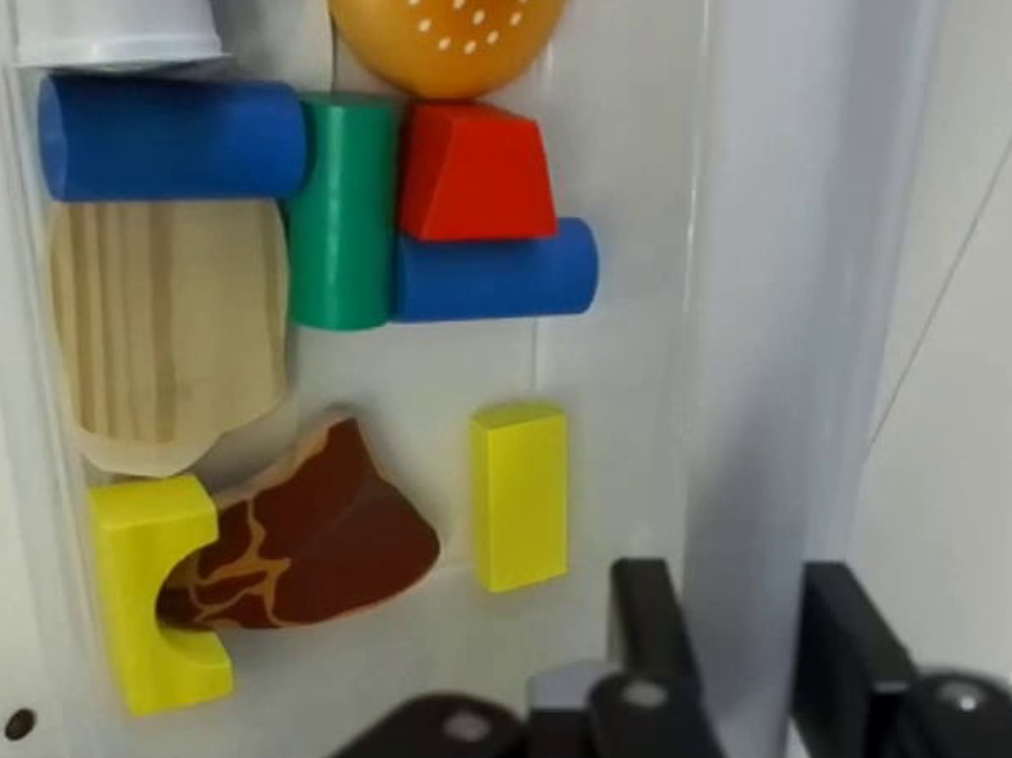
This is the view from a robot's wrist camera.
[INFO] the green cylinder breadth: 3 cm
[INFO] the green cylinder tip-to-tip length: 6 cm
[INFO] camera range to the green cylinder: 32 cm
